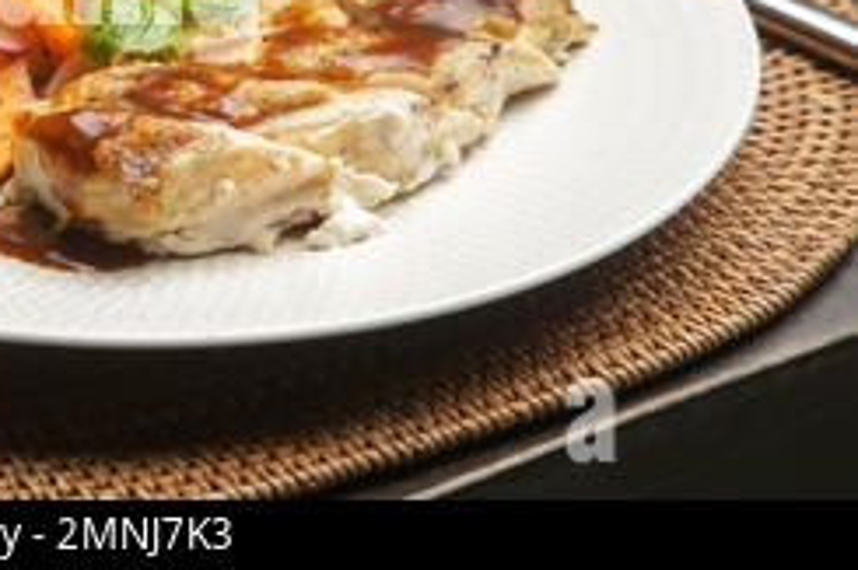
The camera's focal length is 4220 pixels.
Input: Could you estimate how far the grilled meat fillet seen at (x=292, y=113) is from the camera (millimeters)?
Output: 876
